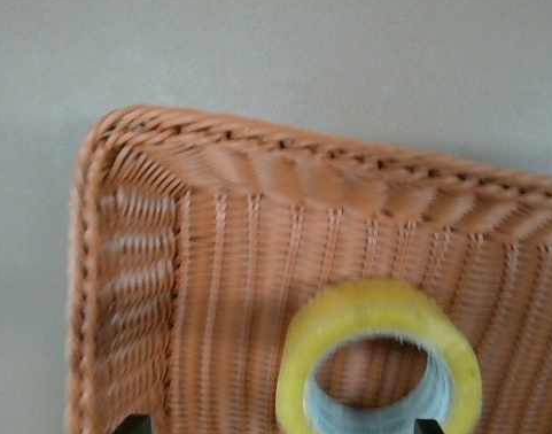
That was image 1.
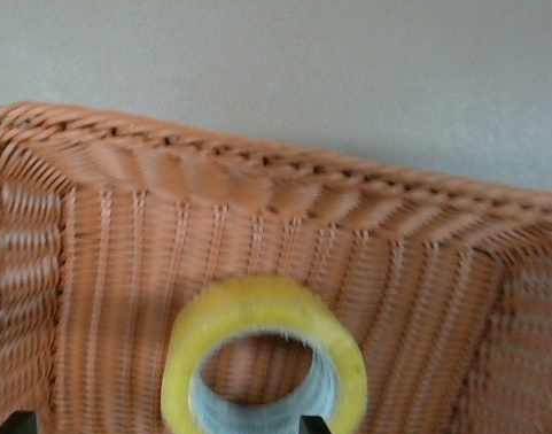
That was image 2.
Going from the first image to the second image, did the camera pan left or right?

right

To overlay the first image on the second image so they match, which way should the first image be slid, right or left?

left

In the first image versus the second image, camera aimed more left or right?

left

